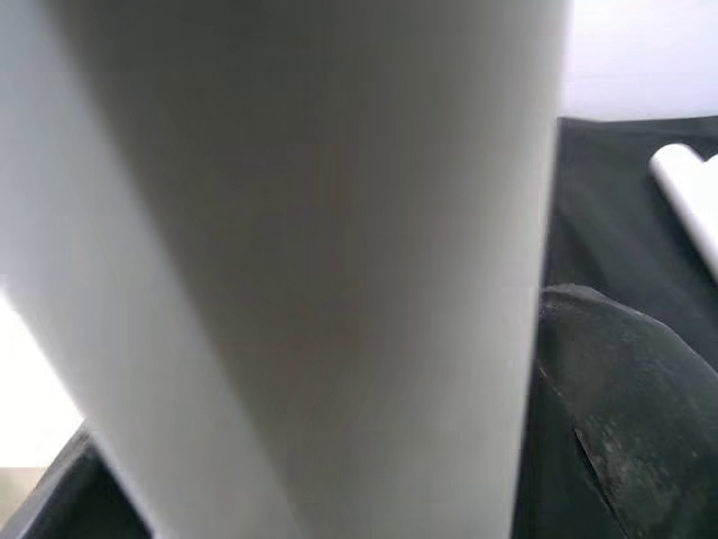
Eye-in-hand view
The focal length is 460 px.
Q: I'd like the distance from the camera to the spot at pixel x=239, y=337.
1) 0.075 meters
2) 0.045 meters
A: 1)
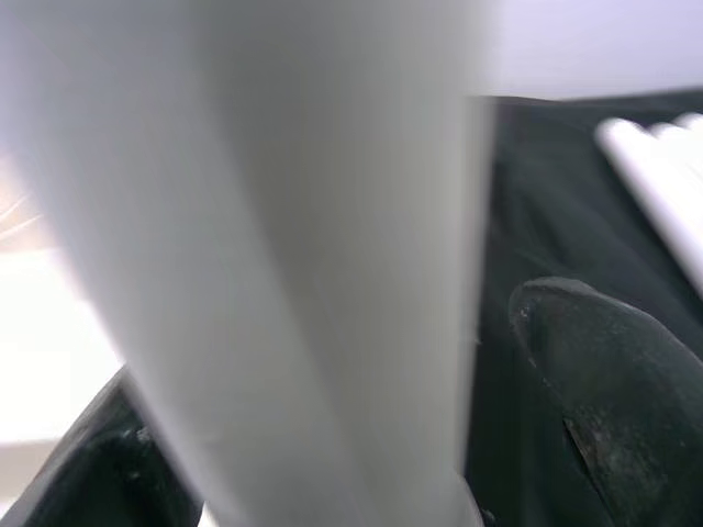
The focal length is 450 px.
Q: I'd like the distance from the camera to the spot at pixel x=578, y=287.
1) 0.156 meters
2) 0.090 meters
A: 2)
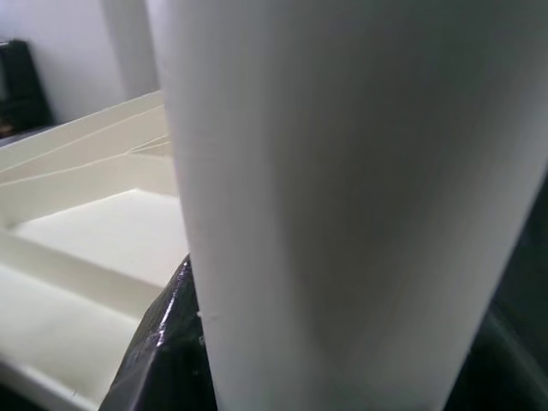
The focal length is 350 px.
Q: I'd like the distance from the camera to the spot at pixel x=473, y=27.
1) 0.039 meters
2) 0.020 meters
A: 1)
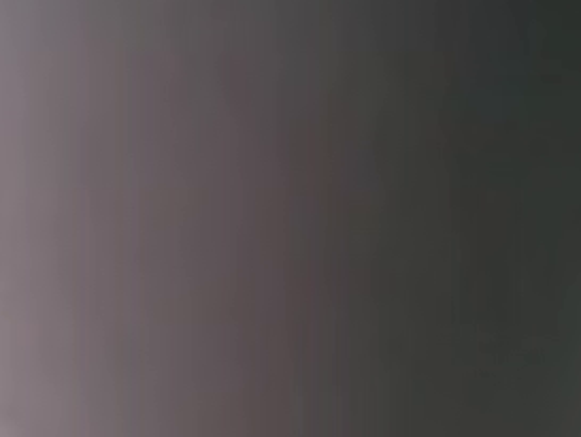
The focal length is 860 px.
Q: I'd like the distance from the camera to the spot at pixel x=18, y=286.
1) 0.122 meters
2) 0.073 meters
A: 2)
